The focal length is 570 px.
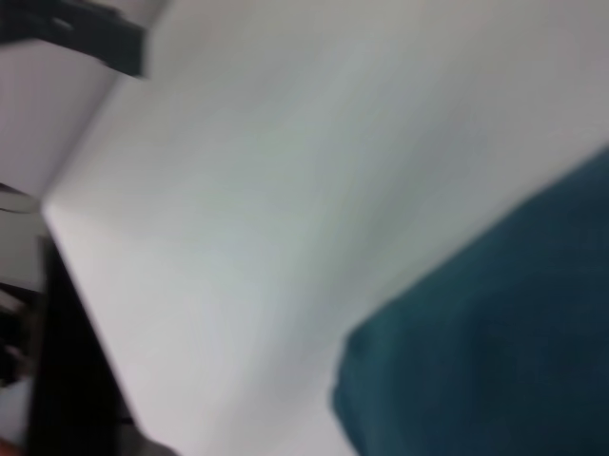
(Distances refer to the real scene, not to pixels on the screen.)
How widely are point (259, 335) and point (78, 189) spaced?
0.399 metres

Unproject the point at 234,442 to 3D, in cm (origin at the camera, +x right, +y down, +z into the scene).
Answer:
(-5.2, 14.7, 40.1)

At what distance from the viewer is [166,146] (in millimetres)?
611

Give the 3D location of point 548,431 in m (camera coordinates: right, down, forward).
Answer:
(0.093, 0.079, 0.227)

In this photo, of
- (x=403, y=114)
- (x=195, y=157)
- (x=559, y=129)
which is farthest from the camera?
(x=195, y=157)

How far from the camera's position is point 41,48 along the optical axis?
69.8 cm

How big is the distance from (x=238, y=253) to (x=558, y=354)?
0.284m

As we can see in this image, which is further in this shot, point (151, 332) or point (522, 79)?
point (151, 332)

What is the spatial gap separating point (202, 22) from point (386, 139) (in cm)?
34.6

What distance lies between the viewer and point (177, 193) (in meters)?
0.566

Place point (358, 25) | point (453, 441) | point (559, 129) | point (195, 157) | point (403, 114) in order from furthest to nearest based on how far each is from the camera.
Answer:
point (195, 157)
point (358, 25)
point (403, 114)
point (559, 129)
point (453, 441)

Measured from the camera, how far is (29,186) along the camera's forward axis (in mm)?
735

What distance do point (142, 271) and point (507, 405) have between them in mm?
400

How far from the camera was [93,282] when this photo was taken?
605 mm

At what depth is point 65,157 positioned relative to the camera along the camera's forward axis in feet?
2.457

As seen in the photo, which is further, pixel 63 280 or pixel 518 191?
pixel 63 280

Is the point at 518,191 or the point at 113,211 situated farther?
the point at 113,211

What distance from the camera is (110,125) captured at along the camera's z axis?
2.354 ft

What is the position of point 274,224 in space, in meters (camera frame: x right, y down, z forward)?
(-0.029, -0.004, 0.458)

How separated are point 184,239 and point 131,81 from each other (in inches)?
11.58

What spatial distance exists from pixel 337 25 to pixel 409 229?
8.80 inches

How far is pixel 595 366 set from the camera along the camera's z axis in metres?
0.234

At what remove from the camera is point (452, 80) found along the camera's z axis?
0.393 m
